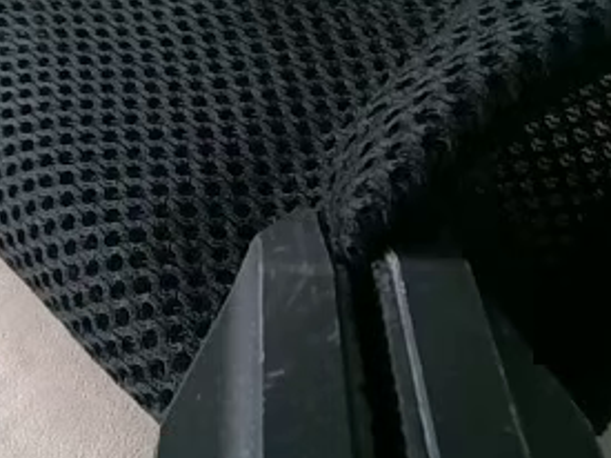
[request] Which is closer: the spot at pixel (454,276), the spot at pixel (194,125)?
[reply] the spot at pixel (454,276)
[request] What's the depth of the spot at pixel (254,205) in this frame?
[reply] about 12.5 cm
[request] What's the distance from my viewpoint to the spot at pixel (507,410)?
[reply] about 6.5 cm
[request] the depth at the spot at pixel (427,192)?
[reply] about 8.2 cm
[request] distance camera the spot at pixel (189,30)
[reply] about 15.4 cm
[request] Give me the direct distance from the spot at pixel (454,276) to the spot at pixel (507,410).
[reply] about 1.4 cm
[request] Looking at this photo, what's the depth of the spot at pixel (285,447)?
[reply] about 5.9 cm
